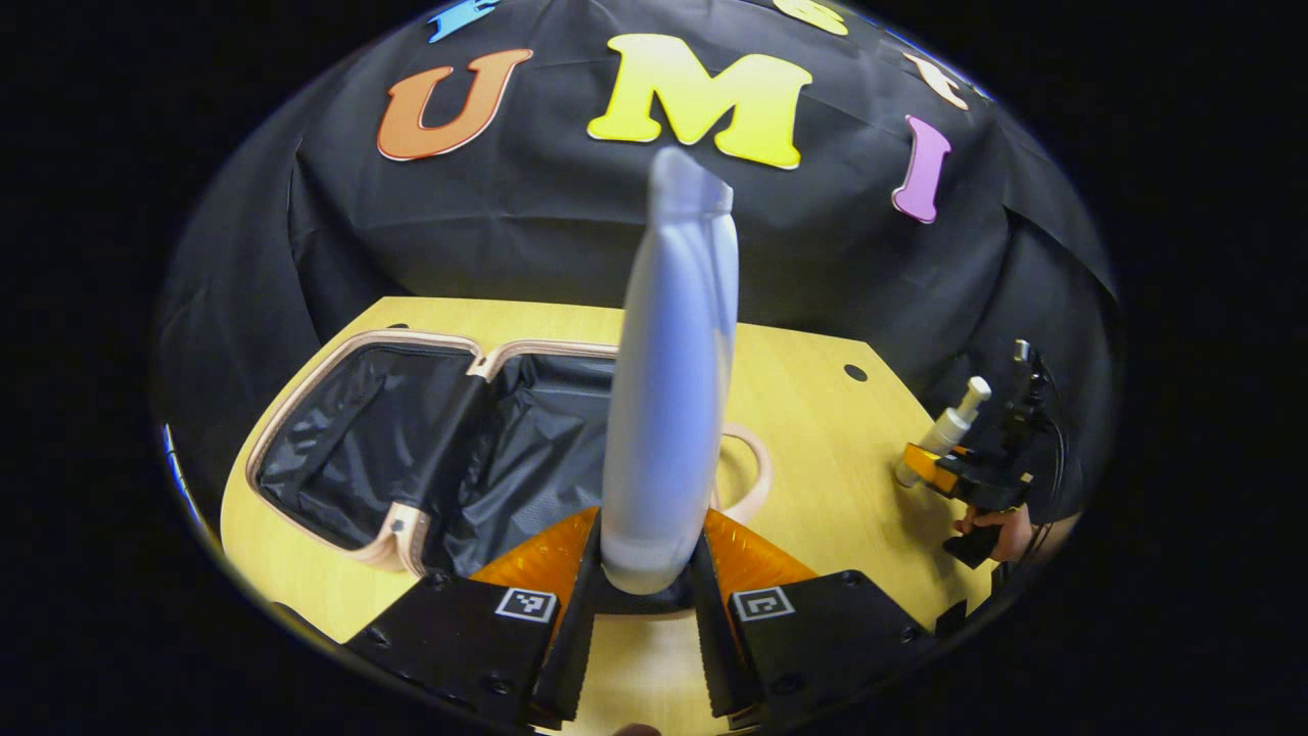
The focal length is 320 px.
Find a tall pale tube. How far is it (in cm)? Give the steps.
Position in the image: (669, 377)
Opposite edges: (616, 365), (729, 382)
Size in pixels = √((729 - 616)² + (382 - 365)²) = 114 px
Physical size ≈ 3.1 cm
Depth = focal length × physical size / size in pixels = 320 × 3.1 / 114 = 8.7 cm
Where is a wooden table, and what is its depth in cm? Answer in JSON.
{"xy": [819, 448], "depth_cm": 35.9}
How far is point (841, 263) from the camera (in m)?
0.494
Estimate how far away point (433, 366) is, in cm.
31.2
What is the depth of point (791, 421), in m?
0.394
